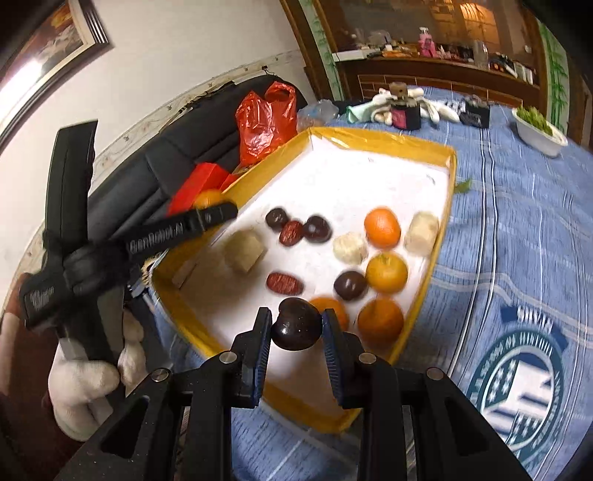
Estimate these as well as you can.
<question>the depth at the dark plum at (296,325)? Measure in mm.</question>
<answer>113 mm</answer>
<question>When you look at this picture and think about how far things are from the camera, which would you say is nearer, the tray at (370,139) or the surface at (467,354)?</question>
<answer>the surface at (467,354)</answer>
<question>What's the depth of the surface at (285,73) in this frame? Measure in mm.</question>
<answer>1291 mm</answer>
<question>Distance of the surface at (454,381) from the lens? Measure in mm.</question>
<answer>105 mm</answer>
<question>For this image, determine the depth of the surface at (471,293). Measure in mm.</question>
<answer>139 mm</answer>
